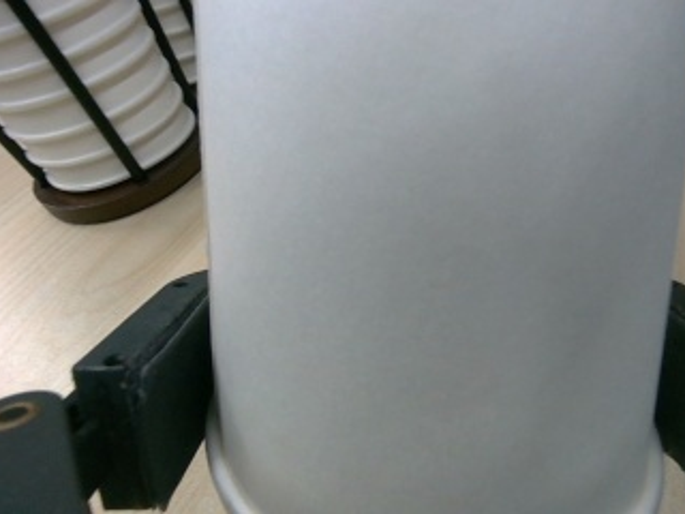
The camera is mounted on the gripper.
Which of these two is further from the camera: the spot at [56, 350], the spot at [208, 367]?
spot at [56, 350]
Estimate depth: the spot at [638, 418]. Answer in cm. Digits only.
6.3
the spot at [56, 356] vs the spot at [165, 382], which is further away
spot at [56, 356]
